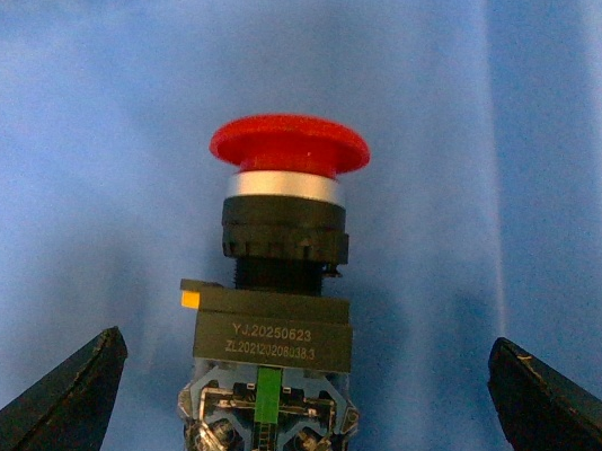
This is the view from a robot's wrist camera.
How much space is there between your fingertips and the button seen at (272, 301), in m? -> 0.015 meters.
